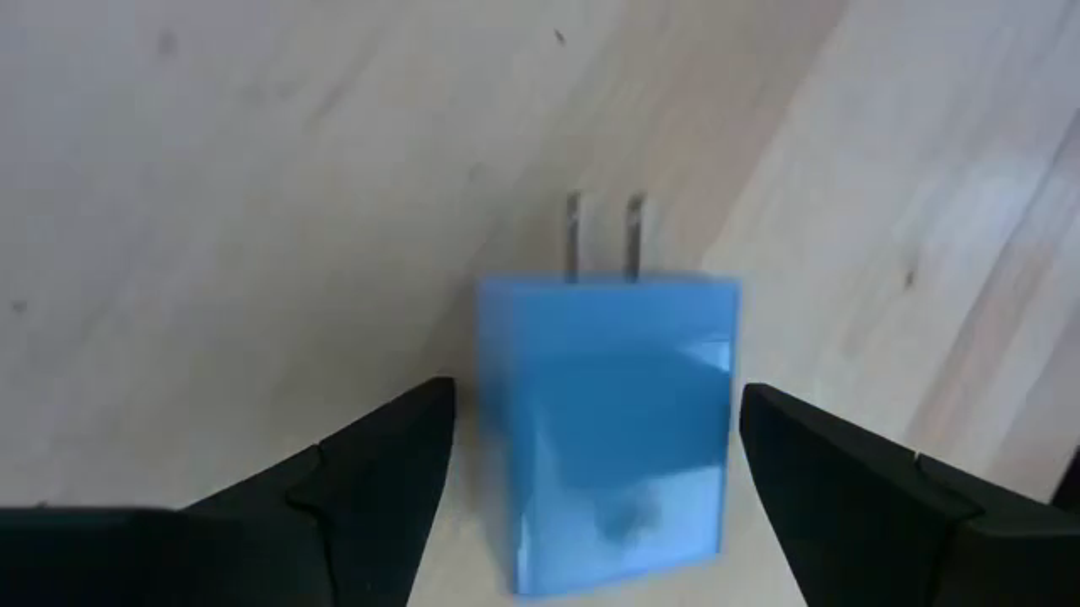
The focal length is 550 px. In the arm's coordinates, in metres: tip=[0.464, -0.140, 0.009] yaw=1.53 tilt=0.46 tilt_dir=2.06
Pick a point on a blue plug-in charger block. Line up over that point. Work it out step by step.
Blue plug-in charger block: at (604, 351)
Spot straight below the gripper: (595, 404)
Offset right in the image ≈ -0.005 m
Offset up in the image ≈ 0.014 m
Image right, in the arm's axes = (cos(yaw), sin(yaw)) = (cos(1.53), sin(1.53)) = (0.041, 0.999)
Image up, in the arm's axes = (-sin(yaw), cos(yaw)) = (-0.999, 0.041)
Move = offset right × image right + offset up × image up = -0.005 × (0.041, 0.999) + 0.014 × (-0.999, 0.041) = (-0.014, -0.004) m
New position = tip + move = (0.464, -0.140) + (-0.014, -0.004) = (0.450, -0.144) m
Distance to move = √((-0.014)² + (-0.004)²) = 0.015 m
Lined up to begin with (within 0.02 m)? 0.015 < 0.02, so yes
